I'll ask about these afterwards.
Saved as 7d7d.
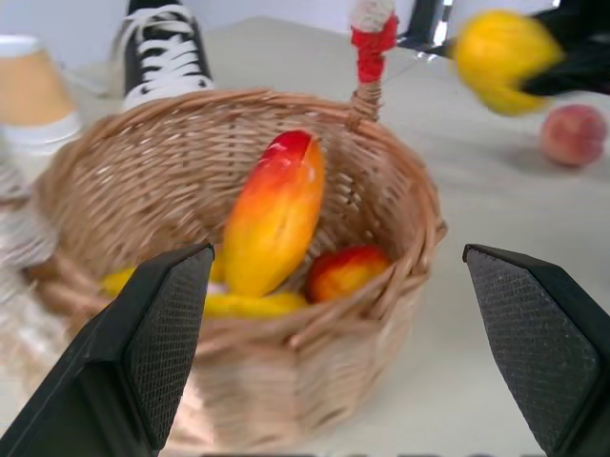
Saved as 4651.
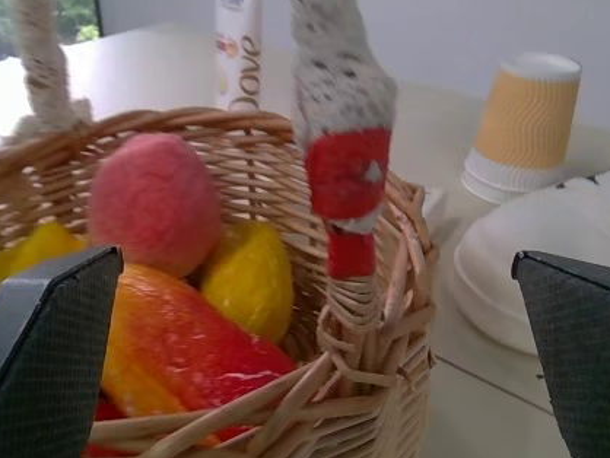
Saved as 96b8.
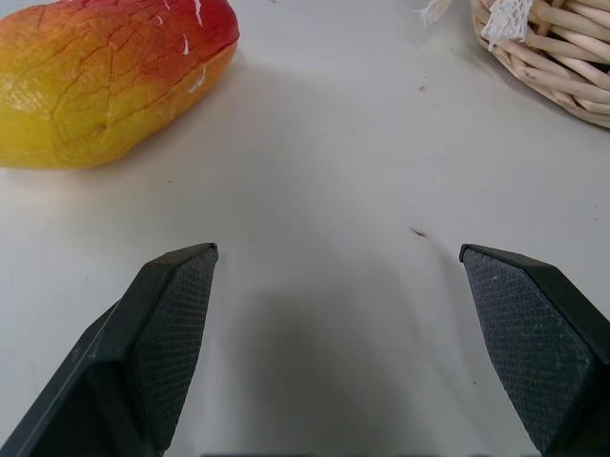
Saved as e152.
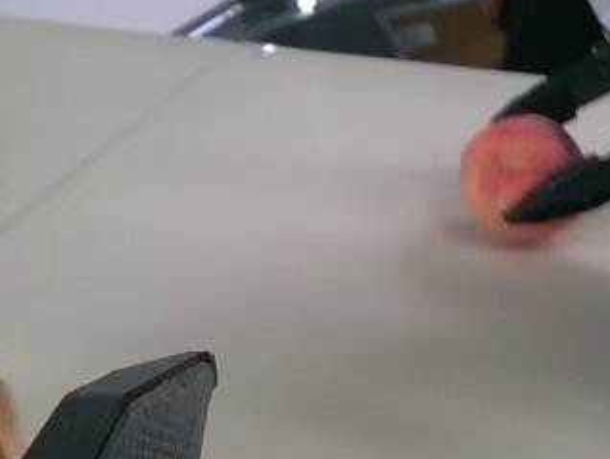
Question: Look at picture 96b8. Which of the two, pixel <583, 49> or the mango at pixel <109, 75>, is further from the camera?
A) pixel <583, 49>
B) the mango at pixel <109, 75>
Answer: A)

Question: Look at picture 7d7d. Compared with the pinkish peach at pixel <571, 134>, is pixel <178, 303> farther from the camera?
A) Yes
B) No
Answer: B)

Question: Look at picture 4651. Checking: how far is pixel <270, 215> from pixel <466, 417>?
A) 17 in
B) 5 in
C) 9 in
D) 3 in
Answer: B)

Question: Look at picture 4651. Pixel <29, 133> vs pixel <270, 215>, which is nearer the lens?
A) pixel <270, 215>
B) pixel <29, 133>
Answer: B)

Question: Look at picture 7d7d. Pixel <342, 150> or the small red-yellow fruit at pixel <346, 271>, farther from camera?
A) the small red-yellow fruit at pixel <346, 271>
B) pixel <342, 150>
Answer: B)

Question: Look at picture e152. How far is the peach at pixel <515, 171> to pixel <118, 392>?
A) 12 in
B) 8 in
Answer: A)

